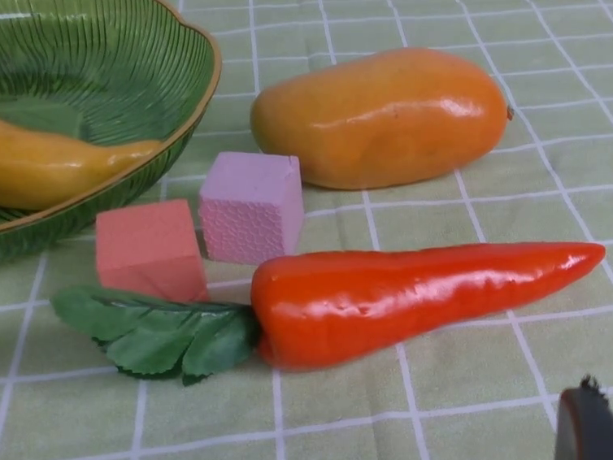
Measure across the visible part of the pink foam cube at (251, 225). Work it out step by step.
Actual span ≈ 4.8 cm
Edges: (251, 154), (251, 264)
Span in the image = 264 - 154 = 110 px
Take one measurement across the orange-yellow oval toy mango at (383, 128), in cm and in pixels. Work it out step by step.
Actual span ≈ 6.4 cm
Edges: (363, 57), (400, 184)
Span in the image = √((400 - 363)² + (184 - 57)²) = 132 px
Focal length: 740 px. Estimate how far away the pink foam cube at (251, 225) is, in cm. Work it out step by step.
Depth = focal length × actual span / span in the image = 740 × 4.8 / 110 = 32.3 cm
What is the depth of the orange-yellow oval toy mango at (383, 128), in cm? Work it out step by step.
Depth = focal length × actual span / span in the image = 740 × 6.4 / 132 = 35.9 cm
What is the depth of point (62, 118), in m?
0.410
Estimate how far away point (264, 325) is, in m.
0.260
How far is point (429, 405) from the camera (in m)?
0.270
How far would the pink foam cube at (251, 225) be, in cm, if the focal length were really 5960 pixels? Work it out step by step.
Depth = focal length × actual span / span in the image = 5960 × 4.8 / 110 = 260.1 cm
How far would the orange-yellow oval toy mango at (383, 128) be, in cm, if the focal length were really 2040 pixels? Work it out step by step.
Depth = focal length × actual span / span in the image = 2040 × 6.4 / 132 = 98.9 cm
